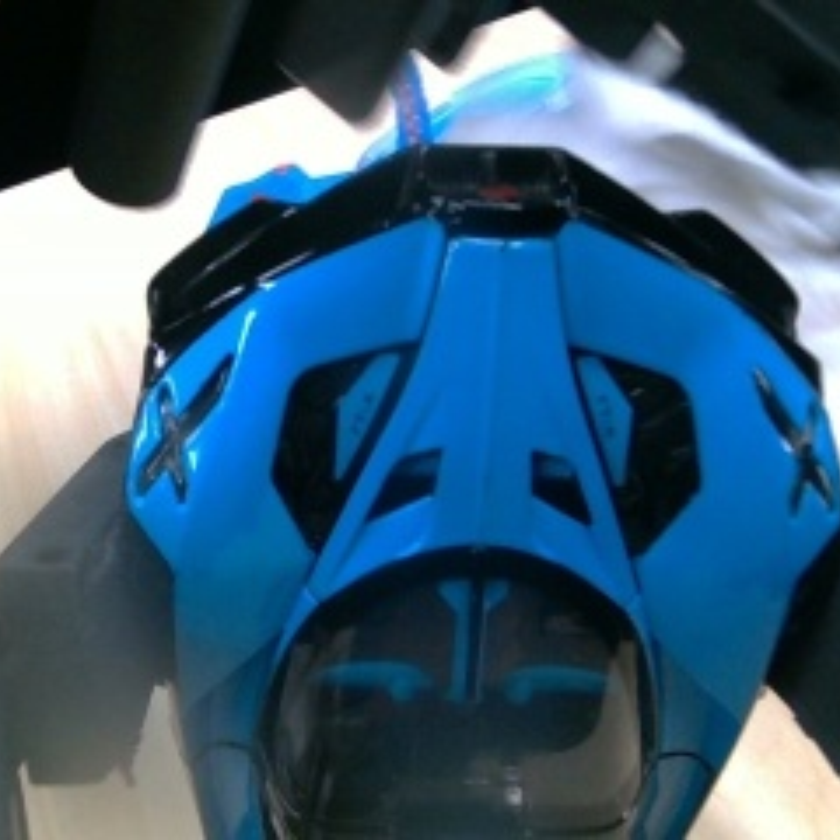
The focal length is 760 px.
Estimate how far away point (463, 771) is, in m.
0.070
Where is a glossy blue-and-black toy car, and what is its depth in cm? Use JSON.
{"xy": [477, 435], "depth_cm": 6.4}
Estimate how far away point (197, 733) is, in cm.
7.4
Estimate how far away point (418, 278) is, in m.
0.062
